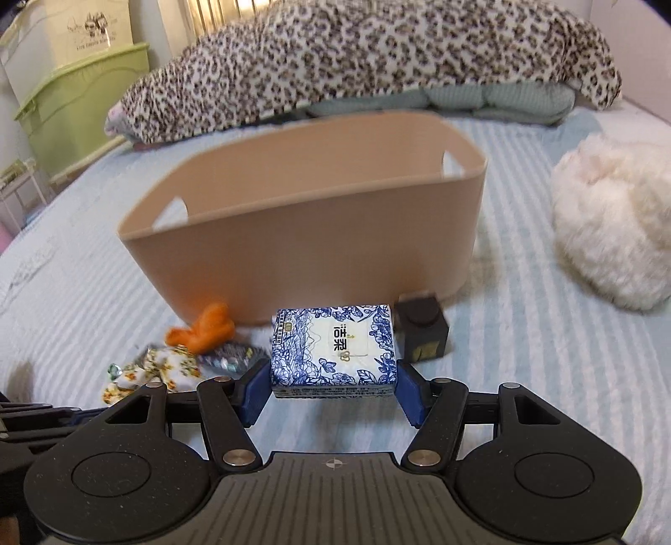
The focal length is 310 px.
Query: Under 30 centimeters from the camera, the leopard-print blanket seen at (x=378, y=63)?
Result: Nope
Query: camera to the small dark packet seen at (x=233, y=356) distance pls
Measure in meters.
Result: That's 0.216 meters.
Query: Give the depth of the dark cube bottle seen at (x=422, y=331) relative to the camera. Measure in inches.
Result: That's 7.7 inches.
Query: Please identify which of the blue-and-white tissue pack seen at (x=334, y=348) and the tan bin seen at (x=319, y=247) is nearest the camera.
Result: The blue-and-white tissue pack is nearer the lens.
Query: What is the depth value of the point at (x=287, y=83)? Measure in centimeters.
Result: 60.8 centimeters, roughly.
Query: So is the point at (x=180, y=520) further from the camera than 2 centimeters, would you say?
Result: Yep
